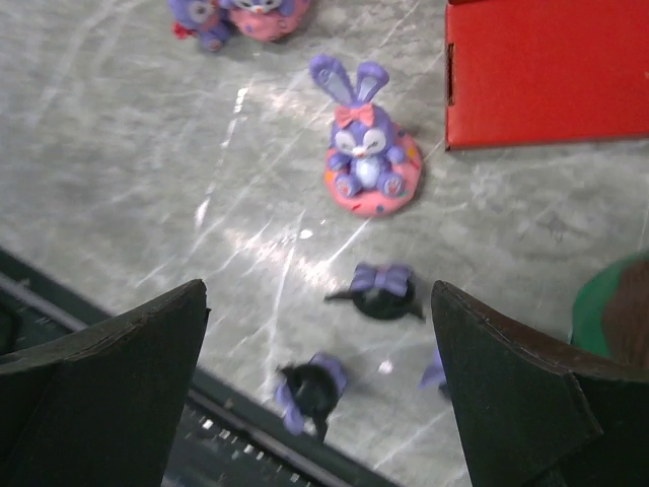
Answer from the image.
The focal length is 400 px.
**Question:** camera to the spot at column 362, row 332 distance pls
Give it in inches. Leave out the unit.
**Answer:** 10.8

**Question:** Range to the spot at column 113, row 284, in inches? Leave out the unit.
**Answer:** 13.3

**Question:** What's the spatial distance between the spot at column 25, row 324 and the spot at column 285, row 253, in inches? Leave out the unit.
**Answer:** 10.7

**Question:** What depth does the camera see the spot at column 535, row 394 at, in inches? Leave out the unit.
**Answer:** 2.8

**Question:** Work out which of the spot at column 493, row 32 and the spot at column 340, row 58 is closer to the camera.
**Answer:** spot at column 493, row 32

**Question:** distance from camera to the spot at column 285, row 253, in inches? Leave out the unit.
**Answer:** 11.4

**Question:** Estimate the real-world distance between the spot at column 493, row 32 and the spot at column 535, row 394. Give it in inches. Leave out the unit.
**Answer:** 8.3

